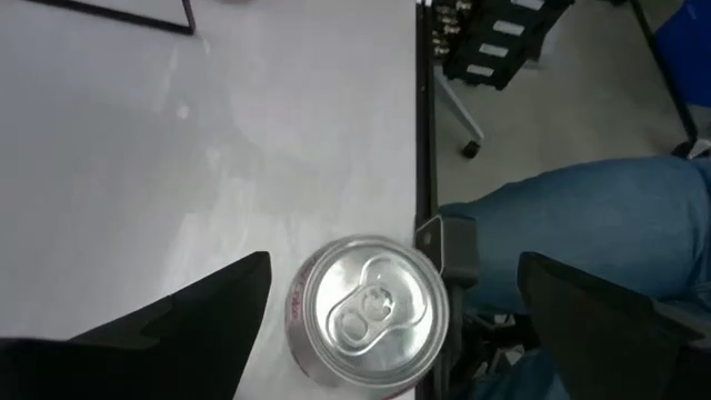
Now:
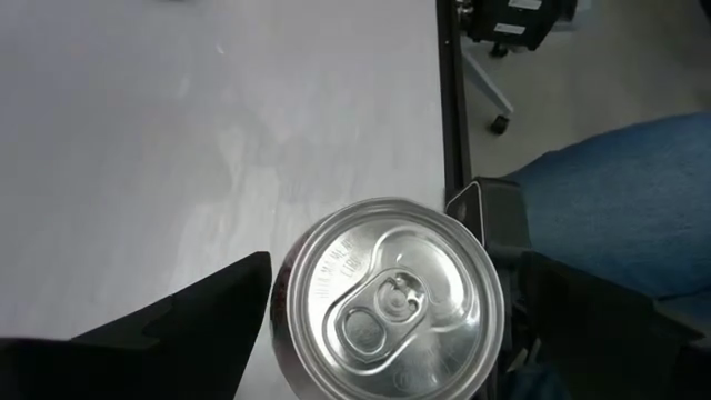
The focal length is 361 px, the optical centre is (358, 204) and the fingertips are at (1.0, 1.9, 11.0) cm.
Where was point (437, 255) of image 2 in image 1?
[405, 276]
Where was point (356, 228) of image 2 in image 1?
[350, 254]
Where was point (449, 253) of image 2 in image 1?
[414, 276]
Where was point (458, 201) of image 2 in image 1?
[424, 230]
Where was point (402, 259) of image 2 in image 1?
[381, 278]
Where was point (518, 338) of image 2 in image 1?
[477, 349]
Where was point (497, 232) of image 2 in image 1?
[453, 257]
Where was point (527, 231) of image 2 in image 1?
[478, 257]
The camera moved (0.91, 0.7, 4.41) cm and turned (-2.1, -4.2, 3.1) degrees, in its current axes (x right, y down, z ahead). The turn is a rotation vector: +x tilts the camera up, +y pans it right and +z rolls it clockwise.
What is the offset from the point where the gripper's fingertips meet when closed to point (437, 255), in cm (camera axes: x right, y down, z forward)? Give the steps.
Same point in image 1: (405, 276)
Lens distortion: small
Corrected for the turn = (405, 276) rotated by (2.1, 4.2, -3.1) degrees = (435, 260)
Disparity in y = 260 − 255 = 5 px, too small to triangulate
Estimated depth ≈ 9.0 cm
Right of the camera = (x − centre x) × depth ÷ focal length = (437 − 358) × 9.0 ÷ 361 = 2.0 cm
Down from the camera = (y − centre y) × depth ÷ focal length = (255 − 204) × 9.0 ÷ 361 = 1.3 cm
Offset = (right, down, depth) − fingertips = (2.0, 1.3, 9.0) − (1.0, 1.9, 11.0) = (1.0, -0.6, -2.0) cm
If I closed now, would that point be between the fingertips? maybe
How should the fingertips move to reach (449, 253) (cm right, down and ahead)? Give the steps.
Same point in image 1: (414, 276)
Lens distortion: small
Corrected for the turn = (414, 276) rotated by (2.1, 4.2, -3.1) degrees = (445, 259)
Disparity in y = 259 − 253 = 6 px, too small to triangulate
Estimated depth ≈ 9.0 cm
Right of the camera = (x − centre x) × depth ÷ focal length = (449 − 358) × 9.0 ÷ 361 = 2.3 cm
Down from the camera = (y − centre y) × depth ÷ focal length = (253 − 204) × 9.0 ÷ 361 = 1.2 cm
Offset = (right, down, depth) − fingertips = (2.3, 1.2, 9.0) − (1.0, 1.9, 11.0) = (1.3, -0.7, -2.0) cm
If I closed now, would that point be between the fingertips? maybe
